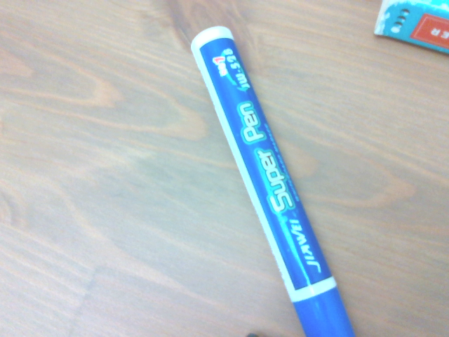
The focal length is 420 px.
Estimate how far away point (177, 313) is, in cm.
15.9
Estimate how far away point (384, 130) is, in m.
0.172
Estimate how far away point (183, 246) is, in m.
0.165
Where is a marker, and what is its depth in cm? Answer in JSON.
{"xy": [311, 284], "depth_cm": 14.7}
